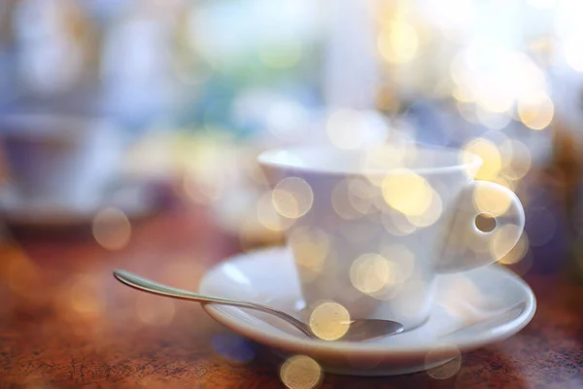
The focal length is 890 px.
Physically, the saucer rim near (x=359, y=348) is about 0.12 metres in length.
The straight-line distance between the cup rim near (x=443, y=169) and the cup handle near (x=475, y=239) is 0.04 metres.
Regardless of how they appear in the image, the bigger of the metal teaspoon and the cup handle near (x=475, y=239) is the metal teaspoon.
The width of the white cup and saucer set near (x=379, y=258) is 0.14 metres.
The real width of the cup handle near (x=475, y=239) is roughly 0.03 metres.
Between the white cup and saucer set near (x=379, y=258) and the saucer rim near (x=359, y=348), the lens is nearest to the saucer rim.
